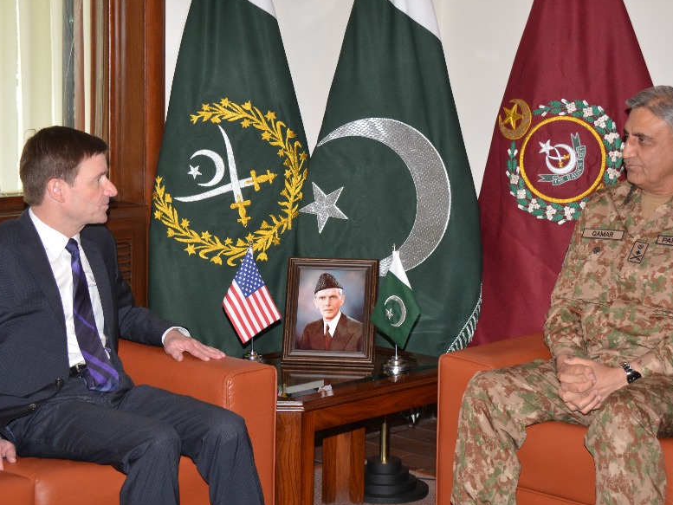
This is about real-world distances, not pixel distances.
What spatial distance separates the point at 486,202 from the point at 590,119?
19.4 inches

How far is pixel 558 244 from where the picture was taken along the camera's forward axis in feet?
11.3

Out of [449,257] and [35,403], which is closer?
[35,403]

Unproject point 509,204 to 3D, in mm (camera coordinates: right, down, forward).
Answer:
(629, -173, 3534)

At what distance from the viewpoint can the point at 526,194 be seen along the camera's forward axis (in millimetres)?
3485

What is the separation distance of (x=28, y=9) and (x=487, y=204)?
1713 millimetres

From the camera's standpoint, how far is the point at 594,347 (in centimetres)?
271

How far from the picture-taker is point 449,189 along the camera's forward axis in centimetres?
345

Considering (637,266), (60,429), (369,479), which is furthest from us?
(369,479)

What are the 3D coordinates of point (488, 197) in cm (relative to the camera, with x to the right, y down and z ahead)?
(56, -20, 360)

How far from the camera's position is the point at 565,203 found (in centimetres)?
342

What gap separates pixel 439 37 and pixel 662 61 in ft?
2.63

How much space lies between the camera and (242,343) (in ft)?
11.0

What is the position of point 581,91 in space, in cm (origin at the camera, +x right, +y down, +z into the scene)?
(85, -56, 337)

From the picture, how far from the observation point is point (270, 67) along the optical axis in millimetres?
3332

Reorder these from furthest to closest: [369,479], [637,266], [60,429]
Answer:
[369,479] > [637,266] > [60,429]

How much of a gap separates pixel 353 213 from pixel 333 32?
0.79 metres

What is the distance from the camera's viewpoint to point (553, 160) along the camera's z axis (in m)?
3.42

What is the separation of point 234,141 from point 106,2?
1.99ft

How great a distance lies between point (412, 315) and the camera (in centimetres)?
290

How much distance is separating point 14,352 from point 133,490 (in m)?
0.45

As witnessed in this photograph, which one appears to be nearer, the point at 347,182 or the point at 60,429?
the point at 60,429

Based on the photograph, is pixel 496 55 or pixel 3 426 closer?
pixel 3 426
